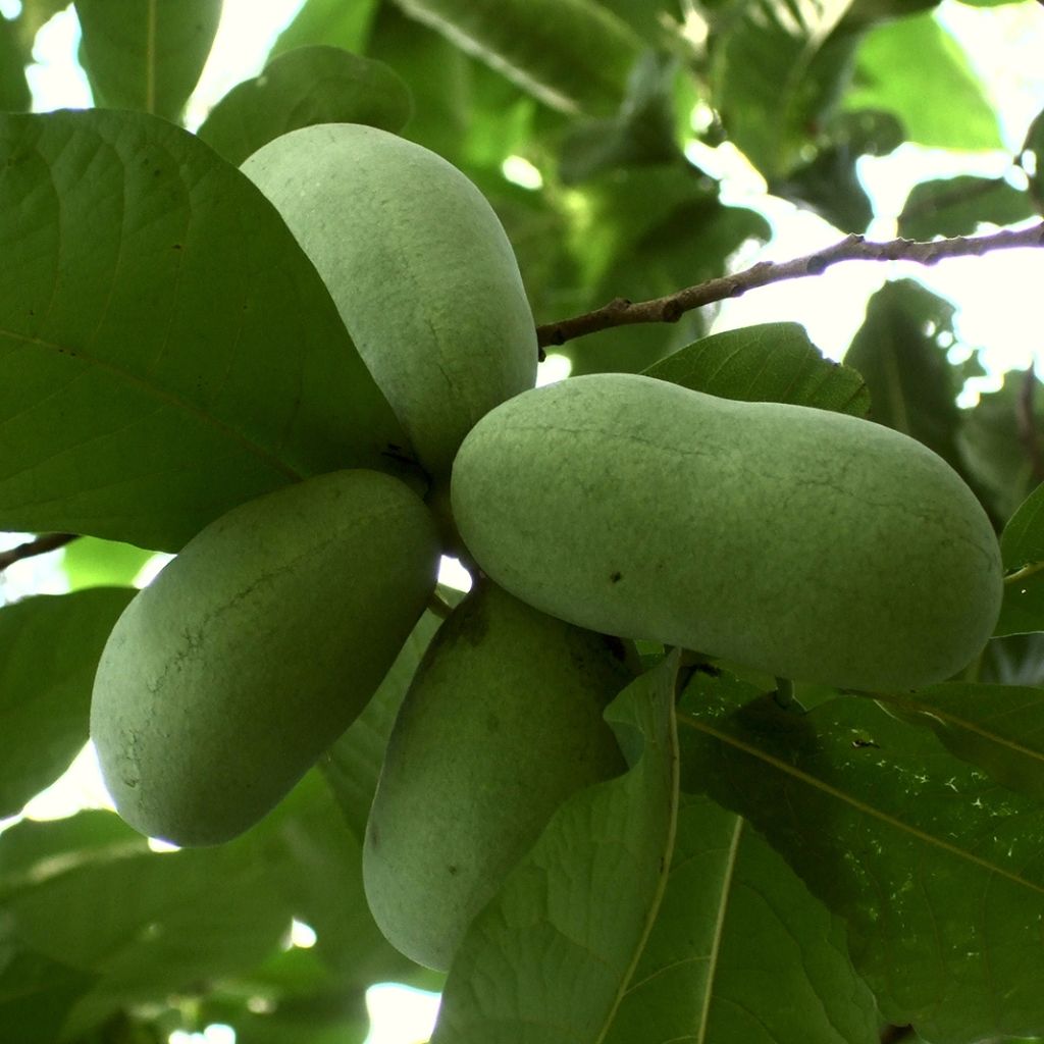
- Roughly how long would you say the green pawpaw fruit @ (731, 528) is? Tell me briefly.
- It's 10.5 cm long.
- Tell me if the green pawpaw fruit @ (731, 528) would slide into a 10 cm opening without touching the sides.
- yes
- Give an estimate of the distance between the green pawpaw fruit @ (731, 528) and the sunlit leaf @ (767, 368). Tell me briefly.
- Around 10.2 cm, point to point.
